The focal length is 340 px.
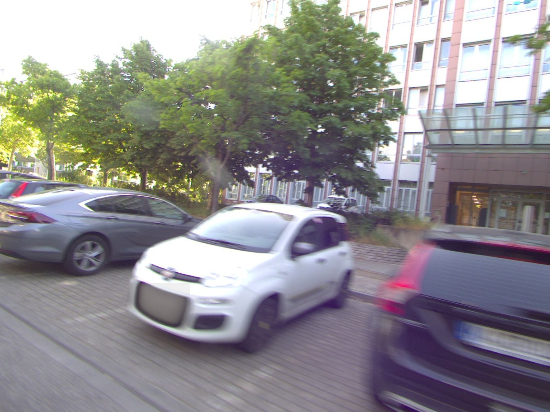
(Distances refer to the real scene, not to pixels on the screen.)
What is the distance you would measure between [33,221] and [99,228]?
2.99 ft

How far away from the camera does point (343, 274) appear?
204 inches

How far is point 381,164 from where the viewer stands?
25.9m

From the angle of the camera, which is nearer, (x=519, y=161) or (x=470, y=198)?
(x=519, y=161)

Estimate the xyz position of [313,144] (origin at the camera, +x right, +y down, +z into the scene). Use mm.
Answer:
(1506, -2299, 13083)

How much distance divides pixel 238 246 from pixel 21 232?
343cm

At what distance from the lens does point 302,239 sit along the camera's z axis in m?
4.54

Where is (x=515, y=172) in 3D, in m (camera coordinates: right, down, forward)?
(12.21, -1.63, 16.60)

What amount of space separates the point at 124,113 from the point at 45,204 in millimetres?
12331

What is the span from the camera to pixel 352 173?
12.9 m

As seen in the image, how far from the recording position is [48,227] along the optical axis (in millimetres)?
5319

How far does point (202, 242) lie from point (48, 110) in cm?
1881

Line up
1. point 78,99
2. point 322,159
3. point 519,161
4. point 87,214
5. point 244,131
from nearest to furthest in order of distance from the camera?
1. point 87,214
2. point 244,131
3. point 322,159
4. point 519,161
5. point 78,99

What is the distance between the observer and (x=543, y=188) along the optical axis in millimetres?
16274

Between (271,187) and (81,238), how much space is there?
26.2 m

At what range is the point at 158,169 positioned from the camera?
19.6 meters

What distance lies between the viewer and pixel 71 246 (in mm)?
5577

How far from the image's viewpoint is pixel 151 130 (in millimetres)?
16076

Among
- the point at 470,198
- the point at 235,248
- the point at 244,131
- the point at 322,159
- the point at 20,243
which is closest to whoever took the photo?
the point at 235,248

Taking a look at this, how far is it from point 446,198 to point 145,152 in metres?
16.3

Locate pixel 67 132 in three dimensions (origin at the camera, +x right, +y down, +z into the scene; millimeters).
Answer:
(-10580, -3641, 18154)

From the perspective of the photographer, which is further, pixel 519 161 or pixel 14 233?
pixel 519 161
